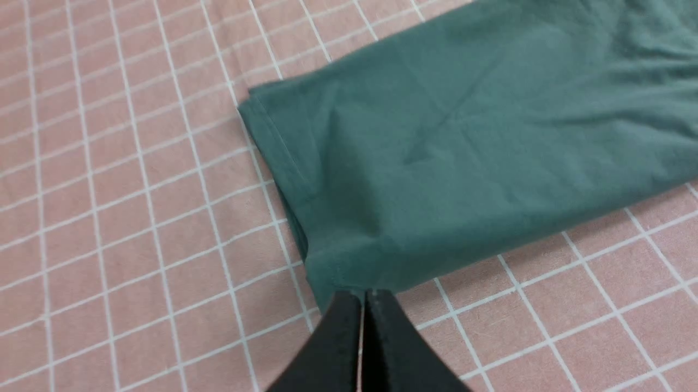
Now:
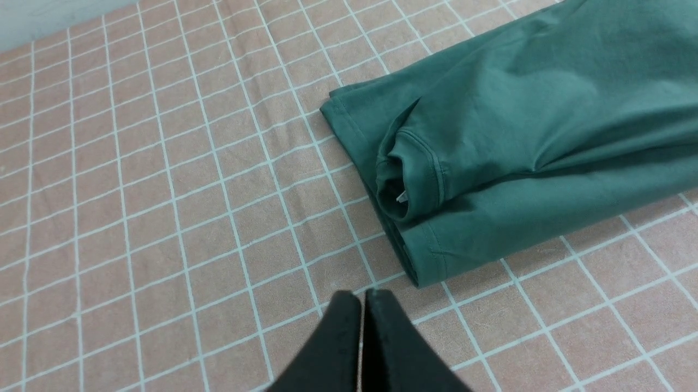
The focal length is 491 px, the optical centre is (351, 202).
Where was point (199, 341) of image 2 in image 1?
[178, 347]
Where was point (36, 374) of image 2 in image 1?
[4, 381]
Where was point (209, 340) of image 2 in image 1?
[188, 347]
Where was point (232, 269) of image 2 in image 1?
[211, 269]
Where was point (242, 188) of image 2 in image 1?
[222, 177]
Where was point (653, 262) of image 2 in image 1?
[663, 268]
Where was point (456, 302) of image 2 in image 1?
[453, 309]
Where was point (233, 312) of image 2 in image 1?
[214, 317]
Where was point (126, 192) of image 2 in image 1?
[95, 180]
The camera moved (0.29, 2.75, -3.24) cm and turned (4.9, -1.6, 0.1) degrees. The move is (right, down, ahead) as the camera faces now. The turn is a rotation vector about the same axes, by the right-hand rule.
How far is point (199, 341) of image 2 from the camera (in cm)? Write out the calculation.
Same point in image 1: (178, 347)
Lens distortion: small
Without the rotation = (178, 347) rotated by (-4.9, 1.6, -0.1) degrees = (189, 393)
Parallax in y = 393 - 341 = 52 px
Pixels from centre = 393 - 202 = 191 px
Depth = (focal length * move down - pixels from centre * move ahead) / parallax = (491 * 2.75 - 191 * (-3.24)) / 52 = (1350.25 - (-618.84)) / 52 = 1969.09 / 52 = 37.9 cm
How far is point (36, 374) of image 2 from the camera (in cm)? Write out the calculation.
Same point in image 1: (4, 381)
Lens distortion: small
Without the rotation = (4, 381) rotated by (-4.9, 1.6, -0.1) degrees = (13, 427)
Parallax in y = 427 - 374 = 53 px
Pixels from centre = 427 - 202 = 225 px
Depth = (focal length * move down - pixels from centre * move ahead) / parallax = (491 * 2.75 - 225 * (-3.24)) / 53 = (1350.25 - (-729)) / 53 = 2079.25 / 53 = 39.2 cm
